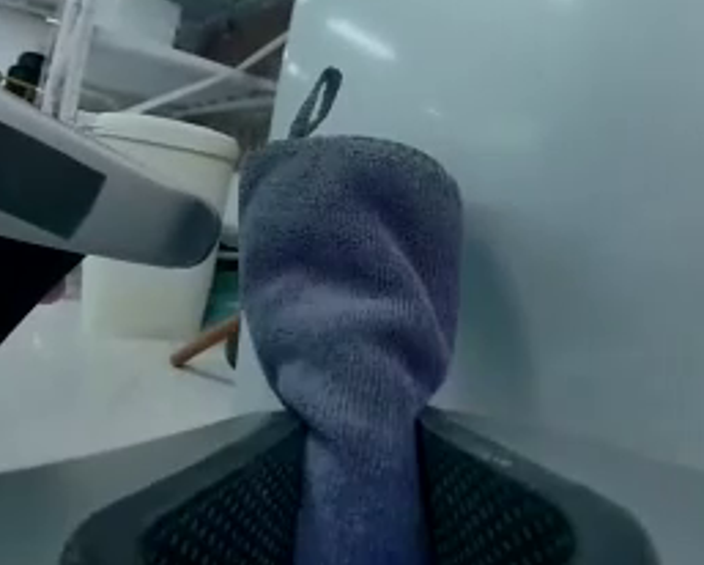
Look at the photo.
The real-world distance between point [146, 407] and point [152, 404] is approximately 1.2 centimetres.
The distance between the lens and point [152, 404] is 54.6 centimetres.
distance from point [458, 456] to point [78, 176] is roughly 11.4 centimetres
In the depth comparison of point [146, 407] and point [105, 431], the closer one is point [105, 431].
